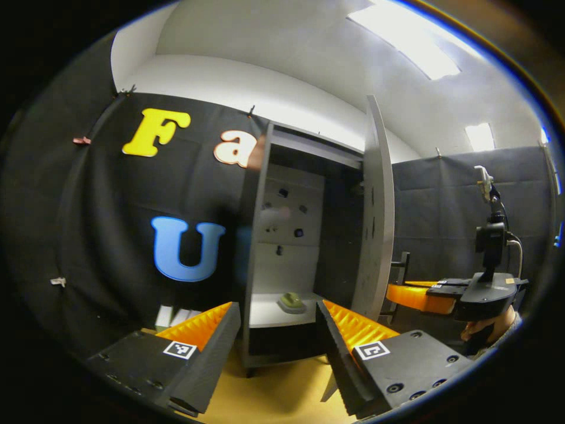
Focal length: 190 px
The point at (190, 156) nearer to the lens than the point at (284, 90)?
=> yep
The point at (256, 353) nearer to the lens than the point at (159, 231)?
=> yep
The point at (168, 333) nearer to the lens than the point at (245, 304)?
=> yep
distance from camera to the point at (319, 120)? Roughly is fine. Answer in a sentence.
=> The depth of the point at (319, 120) is 1.26 m.
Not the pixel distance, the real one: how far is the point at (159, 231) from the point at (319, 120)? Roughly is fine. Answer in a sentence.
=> Going straight from the point at (159, 231) to the point at (319, 120) covers 1.33 m.
